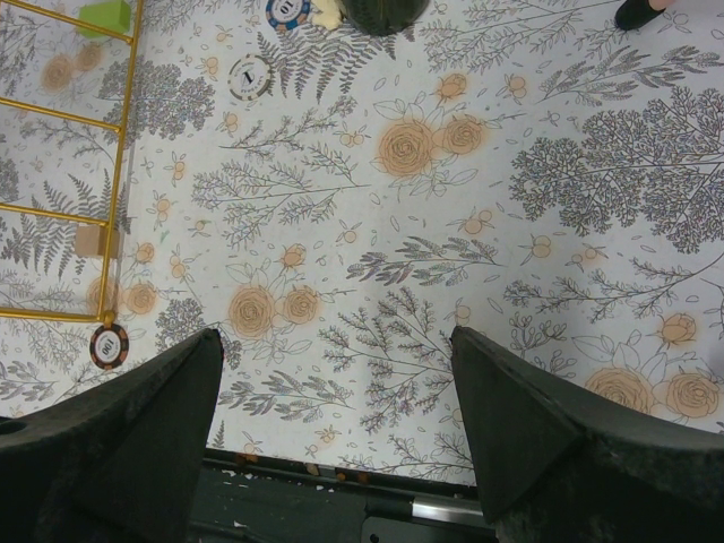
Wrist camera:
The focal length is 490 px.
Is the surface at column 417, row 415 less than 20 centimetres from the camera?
no
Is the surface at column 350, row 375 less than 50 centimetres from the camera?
yes
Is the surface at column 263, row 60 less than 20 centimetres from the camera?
no
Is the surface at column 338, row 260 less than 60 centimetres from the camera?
yes
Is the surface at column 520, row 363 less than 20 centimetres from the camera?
yes
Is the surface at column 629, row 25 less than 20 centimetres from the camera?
no
